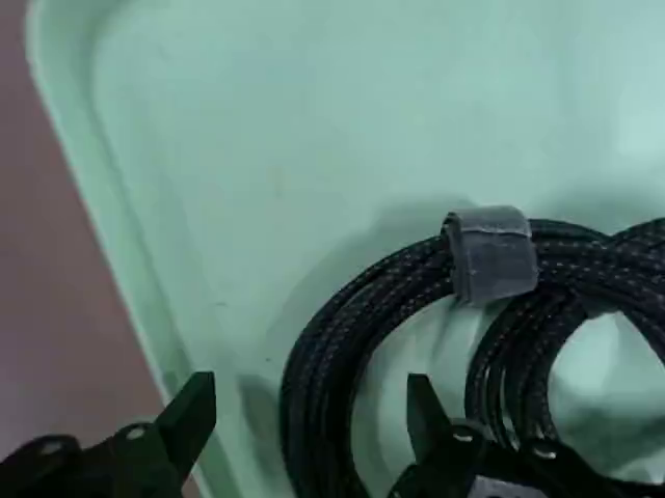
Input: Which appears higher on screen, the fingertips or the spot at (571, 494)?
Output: The fingertips
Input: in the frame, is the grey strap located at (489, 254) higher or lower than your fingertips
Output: Higher
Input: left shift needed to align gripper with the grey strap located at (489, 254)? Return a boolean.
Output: False
